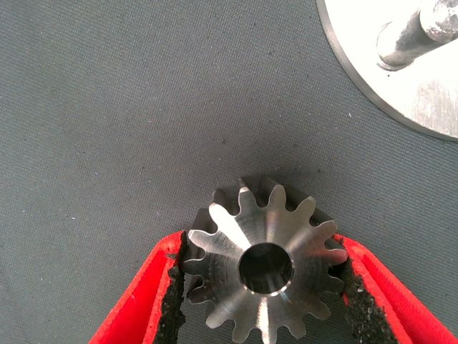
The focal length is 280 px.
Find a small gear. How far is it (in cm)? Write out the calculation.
Position in the image: (266, 261)
Endpoints: (192, 230), (321, 293)
Apparent span = sqrt((321 - 192)**2 + (293 - 230)**2) = 144 px
Physical span ~ 4.1 cm
Distance from the camera = focal length * physical span / apparent span = 280 * 4.1 / 144 = 8.0 cm
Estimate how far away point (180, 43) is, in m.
0.105
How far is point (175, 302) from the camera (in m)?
0.074
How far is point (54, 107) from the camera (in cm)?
10.7
